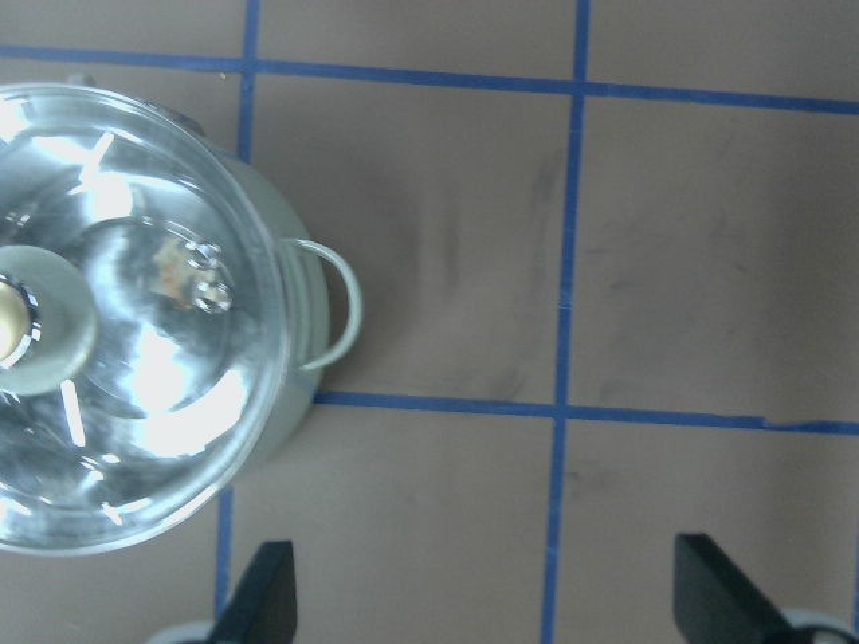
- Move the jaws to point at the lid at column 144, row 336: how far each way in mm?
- 194 mm left / 28 mm up
